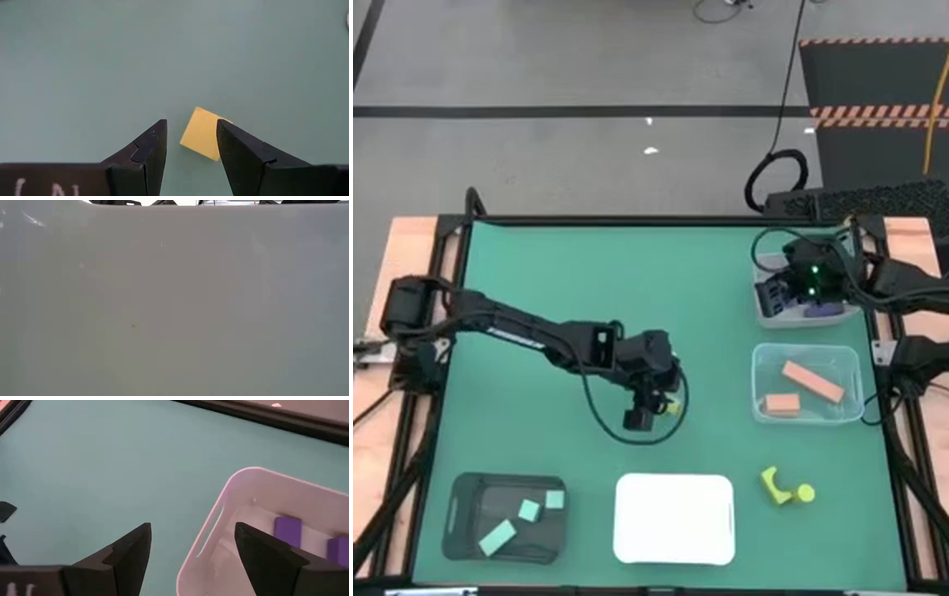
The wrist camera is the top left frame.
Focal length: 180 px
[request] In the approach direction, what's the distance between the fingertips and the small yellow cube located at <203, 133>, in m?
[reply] 0.010 meters
